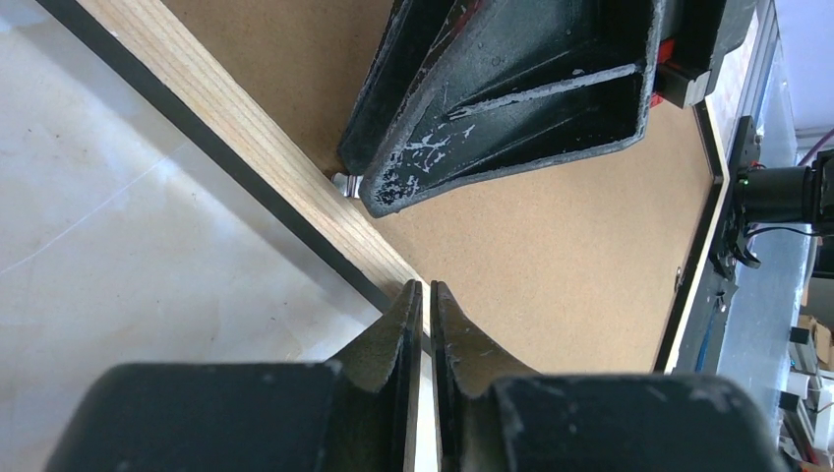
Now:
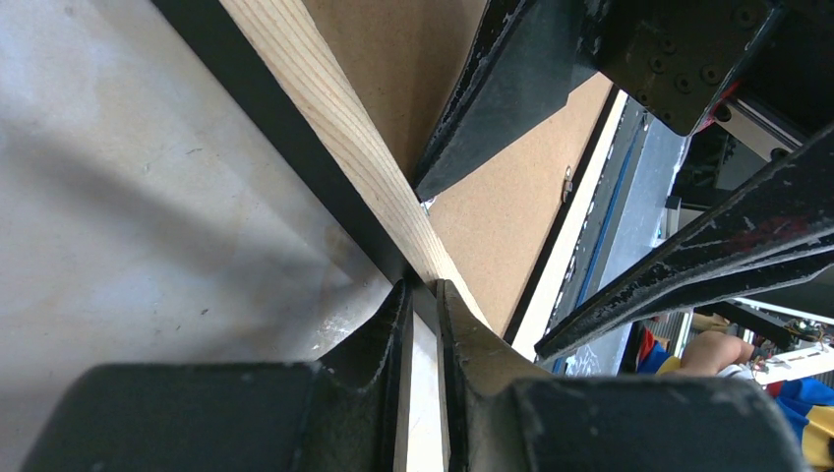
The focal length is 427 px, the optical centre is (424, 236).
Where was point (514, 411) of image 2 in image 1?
on the gripper
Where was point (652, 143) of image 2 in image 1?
[743, 306]
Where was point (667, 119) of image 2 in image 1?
moved
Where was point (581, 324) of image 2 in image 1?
moved
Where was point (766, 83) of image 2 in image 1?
out of view
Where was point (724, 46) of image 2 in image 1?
out of view
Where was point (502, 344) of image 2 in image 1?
on the gripper
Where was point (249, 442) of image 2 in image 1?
on the gripper
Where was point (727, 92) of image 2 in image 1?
out of view
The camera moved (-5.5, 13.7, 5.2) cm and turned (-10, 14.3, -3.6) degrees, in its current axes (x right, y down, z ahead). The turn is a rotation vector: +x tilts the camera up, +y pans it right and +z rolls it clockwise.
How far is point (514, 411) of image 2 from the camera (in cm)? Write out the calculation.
Match in image 1: it moves with the camera, so can't triangulate
Depth by eye ≈ 4.0 cm
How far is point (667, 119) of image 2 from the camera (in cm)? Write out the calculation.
Match in image 1: it moved, so can't triangulate
Depth by eye ≈ 13.4 cm
